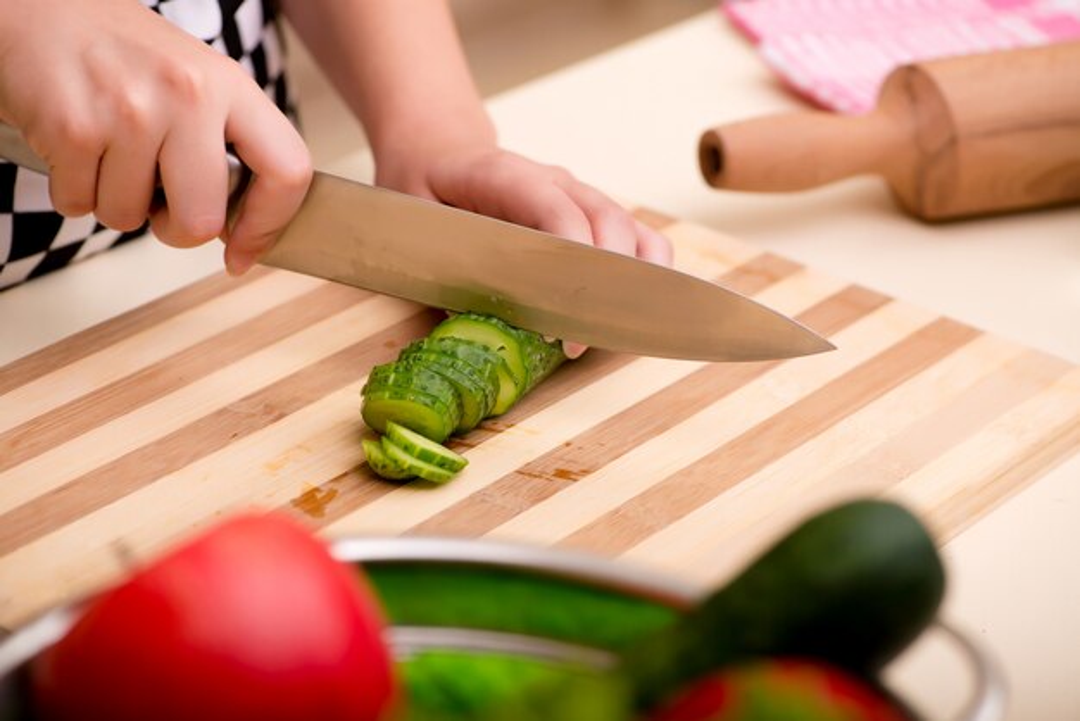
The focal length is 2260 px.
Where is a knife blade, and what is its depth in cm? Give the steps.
Position in the image: (525, 276)
Opposite edges: (292, 225), (825, 349)
Apparent size = sqrt((825 - 292)^2 + (349 - 225)^2) = 547 px
True size: about 20.9 cm
Depth = focal length * true size / apparent size = 2260 * 20.9 / 547 = 86.4 cm
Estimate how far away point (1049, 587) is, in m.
0.782
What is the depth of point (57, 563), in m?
0.787
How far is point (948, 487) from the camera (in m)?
0.826
